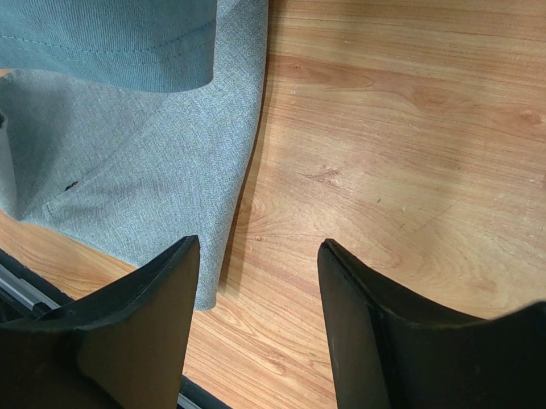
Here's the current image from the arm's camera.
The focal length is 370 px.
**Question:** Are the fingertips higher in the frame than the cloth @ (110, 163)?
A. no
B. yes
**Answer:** A

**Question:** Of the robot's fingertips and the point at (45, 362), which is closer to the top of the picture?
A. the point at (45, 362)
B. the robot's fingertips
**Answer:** B

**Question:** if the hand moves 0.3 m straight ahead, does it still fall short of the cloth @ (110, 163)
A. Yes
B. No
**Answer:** B

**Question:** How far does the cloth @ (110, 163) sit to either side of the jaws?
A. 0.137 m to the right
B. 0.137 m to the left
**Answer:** B

